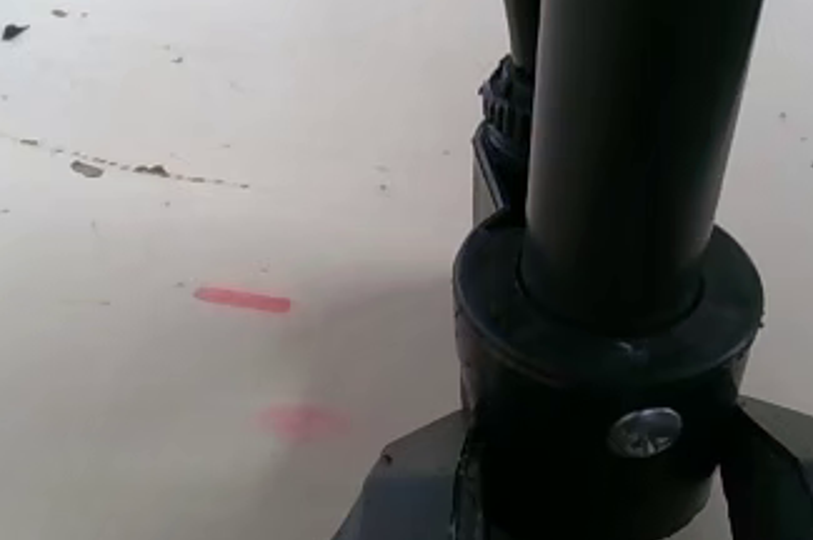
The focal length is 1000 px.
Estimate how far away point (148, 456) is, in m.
0.102
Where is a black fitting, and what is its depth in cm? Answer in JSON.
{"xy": [596, 426], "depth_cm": 8.1}
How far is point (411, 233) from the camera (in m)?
0.128
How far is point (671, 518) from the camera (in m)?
0.091
